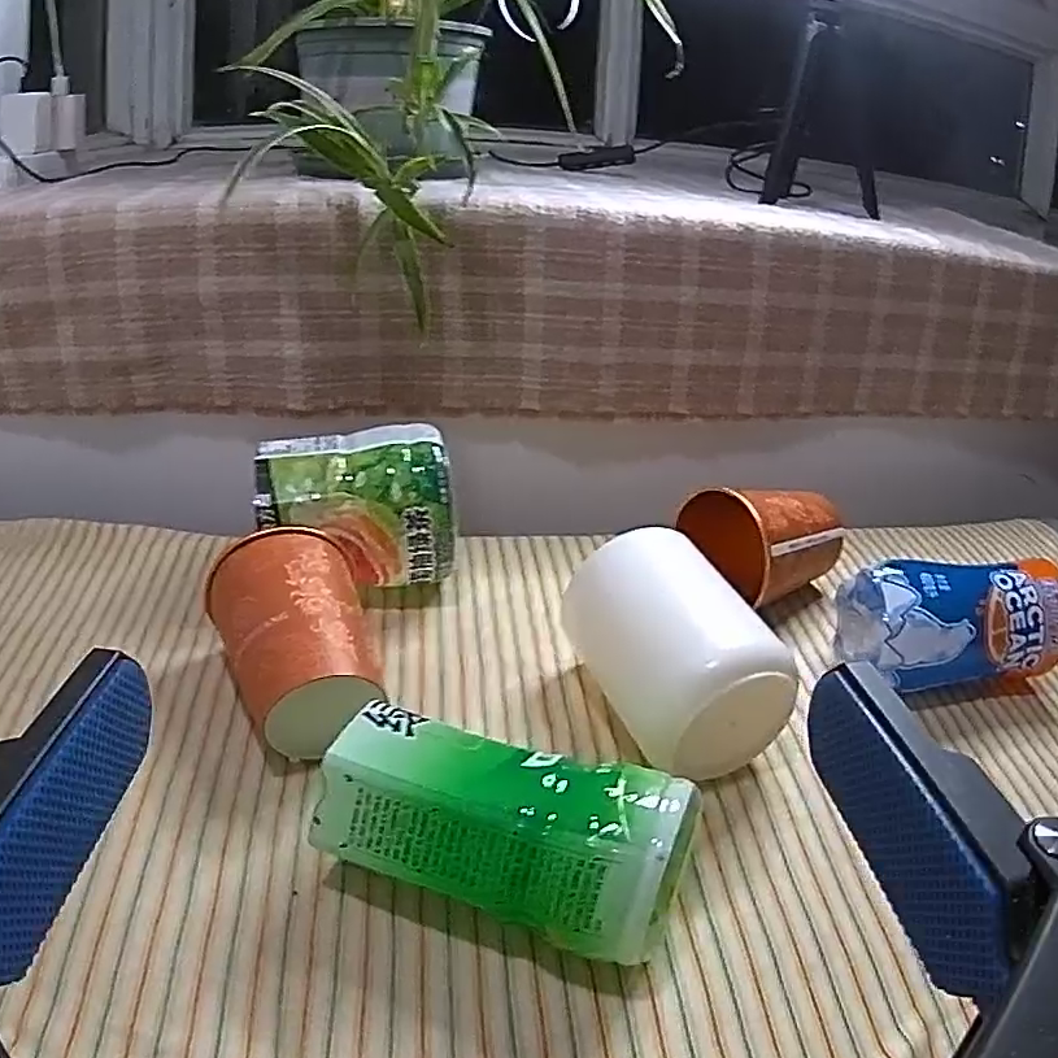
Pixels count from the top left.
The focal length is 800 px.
Would moving the gripper leftward in the image take it from the copper cup seen at (277,597) toward the white cup seen at (696,673)?
=> no
To switch this shot from landscape to portrait, suppose you rotate it a quarter turn to the right, clockwise. Would the copper cup seen at (277,597) then sit above or below the white cup seen at (696,673)?
=> above
